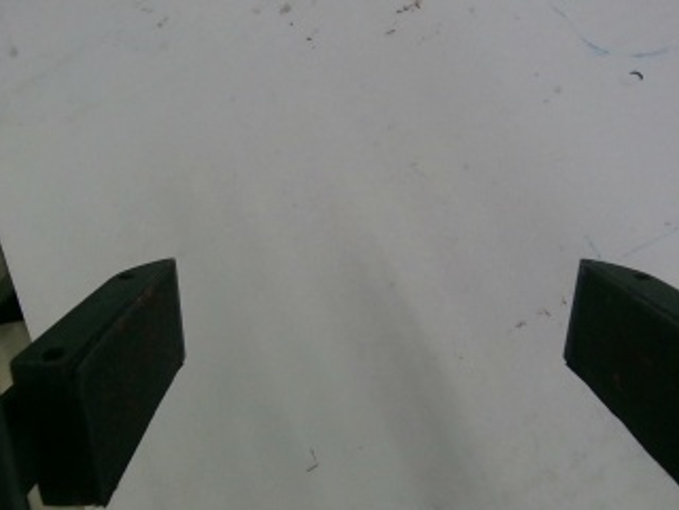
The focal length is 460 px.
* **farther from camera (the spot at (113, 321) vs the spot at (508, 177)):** the spot at (508, 177)
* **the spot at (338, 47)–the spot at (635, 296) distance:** 19.5 centimetres
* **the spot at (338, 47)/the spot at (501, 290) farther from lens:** the spot at (338, 47)
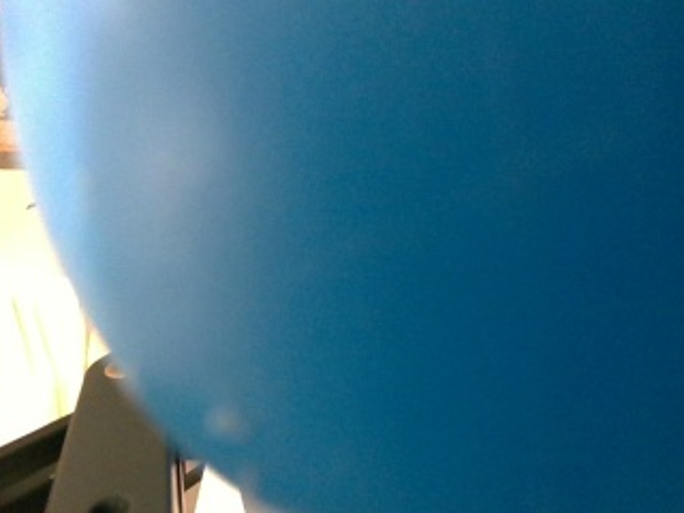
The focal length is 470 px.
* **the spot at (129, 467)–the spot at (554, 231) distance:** 6.0 centimetres
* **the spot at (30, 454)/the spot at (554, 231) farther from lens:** the spot at (30, 454)
